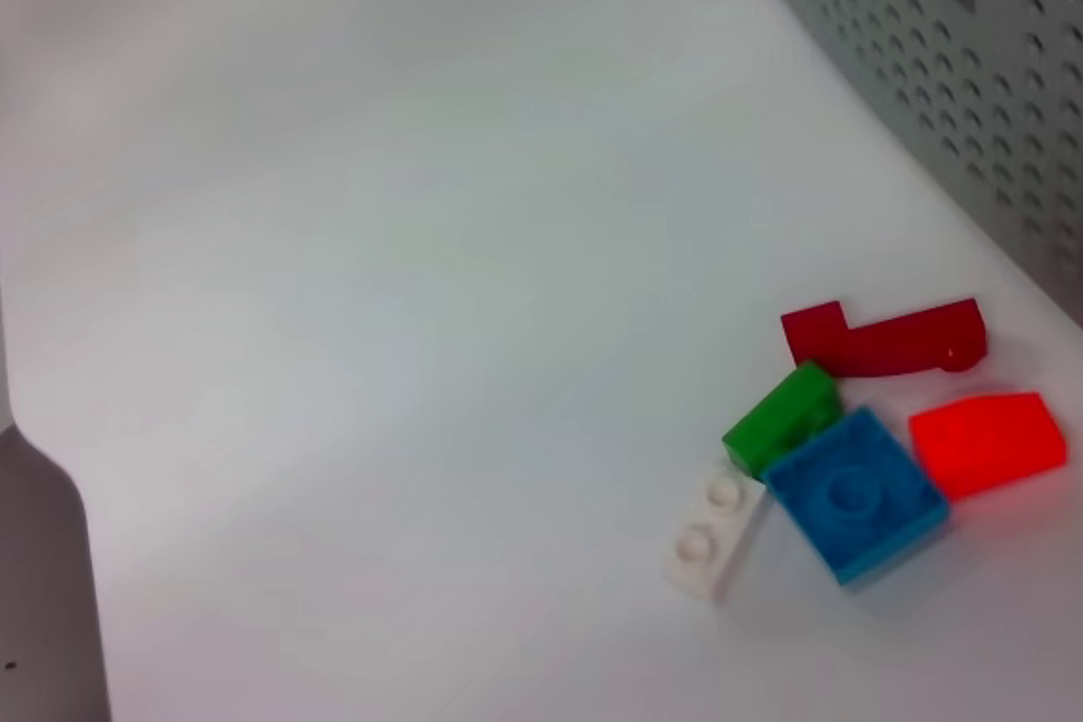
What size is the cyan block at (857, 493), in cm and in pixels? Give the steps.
Physical size ≈ 3.2 cm
Edge pixels: (815, 437), (900, 550)
Size in the image = sqrt((900 - 815)^2 + (550 - 437)^2) = 141 px
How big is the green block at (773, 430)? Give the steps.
Physical size ≈ 3.2 cm
Edge pixels: (735, 462), (832, 381)
Size in the image = sqrt((832 - 735)^2 + (462 - 381)^2) = 126 px
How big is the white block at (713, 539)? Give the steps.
Physical size ≈ 3.3 cm
Edge pixels: (687, 593), (745, 477)
Size in the image = sqrt((745 - 687)^2 + (593 - 477)^2) = 130 px
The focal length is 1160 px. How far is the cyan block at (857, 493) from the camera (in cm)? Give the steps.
Depth = focal length * physical size / size in the image = 1160 * 3.2 / 141 = 26.3 cm
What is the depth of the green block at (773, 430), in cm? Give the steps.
Depth = focal length * physical size / size in the image = 1160 * 3.2 / 126 = 29.5 cm
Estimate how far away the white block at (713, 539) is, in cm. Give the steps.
Depth = focal length * physical size / size in the image = 1160 * 3.3 / 130 = 29.4 cm
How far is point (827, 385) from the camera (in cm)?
29.5
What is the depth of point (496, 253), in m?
0.376
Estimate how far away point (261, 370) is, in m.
0.386
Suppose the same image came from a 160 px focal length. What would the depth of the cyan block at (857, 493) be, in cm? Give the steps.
Depth = focal length * physical size / size in the image = 160 * 3.2 / 141 = 3.6 cm
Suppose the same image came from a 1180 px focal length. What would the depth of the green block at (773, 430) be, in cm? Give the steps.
Depth = focal length * physical size / size in the image = 1180 * 3.2 / 126 = 30.0 cm
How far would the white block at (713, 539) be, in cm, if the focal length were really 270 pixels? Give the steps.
Depth = focal length * physical size / size in the image = 270 * 3.3 / 130 = 6.9 cm
